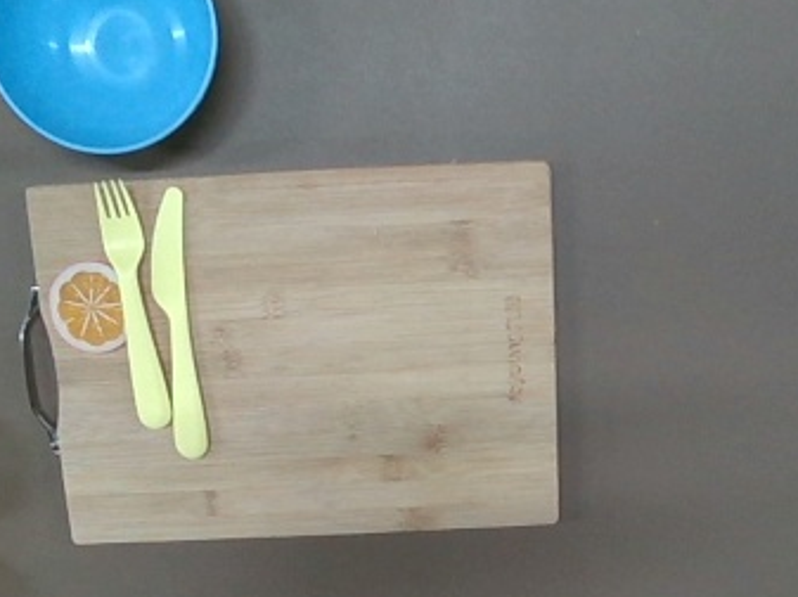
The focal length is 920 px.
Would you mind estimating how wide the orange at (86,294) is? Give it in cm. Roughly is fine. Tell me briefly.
Around 4cm, I'd say.
